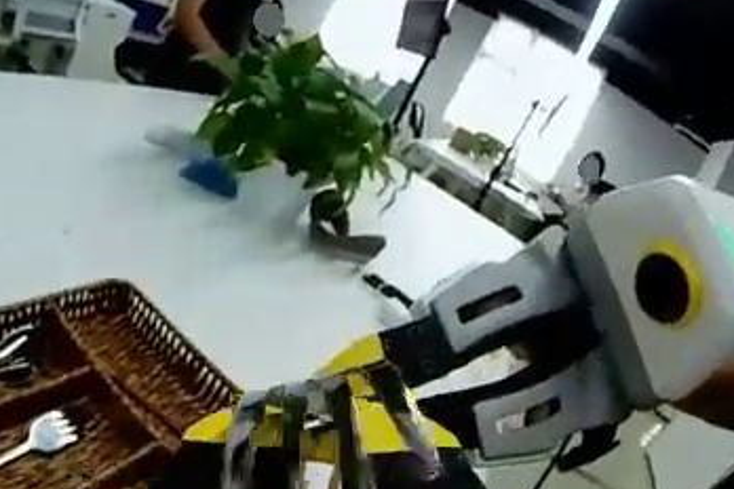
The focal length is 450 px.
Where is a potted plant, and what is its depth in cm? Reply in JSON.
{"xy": [292, 112], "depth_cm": 68.7}
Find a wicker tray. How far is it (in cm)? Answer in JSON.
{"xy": [119, 365], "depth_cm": 36.7}
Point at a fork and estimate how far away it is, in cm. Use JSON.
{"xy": [53, 428], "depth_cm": 25.8}
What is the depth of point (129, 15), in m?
2.71
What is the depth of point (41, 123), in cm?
71.2
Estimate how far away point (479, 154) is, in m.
4.06
